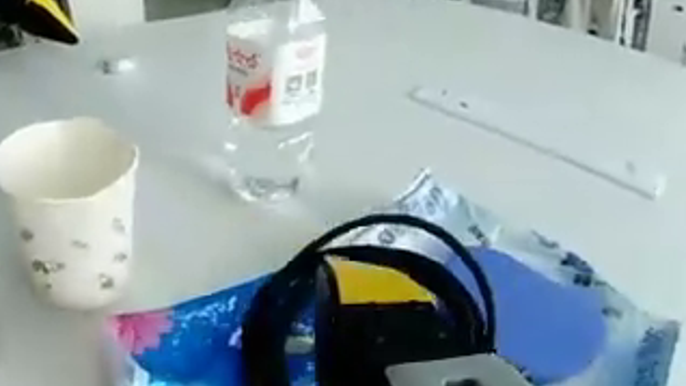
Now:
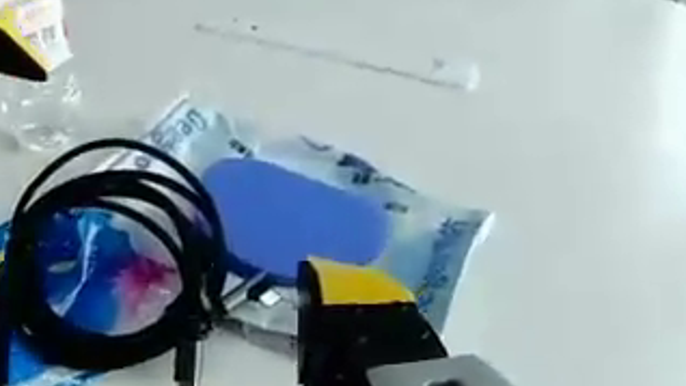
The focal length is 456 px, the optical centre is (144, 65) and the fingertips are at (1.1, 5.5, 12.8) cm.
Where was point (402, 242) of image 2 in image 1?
[615, 347]
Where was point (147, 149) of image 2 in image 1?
[434, 231]
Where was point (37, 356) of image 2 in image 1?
out of view
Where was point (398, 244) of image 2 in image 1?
[611, 349]
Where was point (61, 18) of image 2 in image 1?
[321, 64]
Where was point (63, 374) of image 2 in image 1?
out of view
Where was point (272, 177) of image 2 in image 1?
[510, 270]
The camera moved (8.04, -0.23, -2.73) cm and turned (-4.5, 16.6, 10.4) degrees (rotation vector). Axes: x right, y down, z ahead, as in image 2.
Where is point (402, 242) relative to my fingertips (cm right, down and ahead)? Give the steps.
In image 1: (615, 347)
Lens distortion: too large to triangulate
Depth ≈ 18.5 cm
Right of the camera ≈ 12.6 cm
Down from the camera ≈ 8.7 cm
From the fingertips = (right, down, depth) - fingertips = (12.6, 8.7, 18.5) - (1.1, 5.5, 12.8) = (11.5, 3.2, 5.7) cm
If I closed now, would that point be between the fingertips? no
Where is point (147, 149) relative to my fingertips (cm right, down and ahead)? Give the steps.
In image 1: (434, 231)
Lens distortion: too large to triangulate
Depth ≈ 21.2 cm
Right of the camera = (x - centre x) × depth / focal length = (147 - 144) × 21.2 / 456 = 0.1 cm
Down from the camera = (y - centre y) × depth / focal length = (149 - 65) × 21.2 / 456 = 3.9 cm
From the fingertips = (right, down, depth) - fingertips = (0.1, 3.9, 21.2) - (1.1, 5.5, 12.8) = (-1.0, -1.6, 8.4) cm
If I closed now, would that point be between the fingertips? no
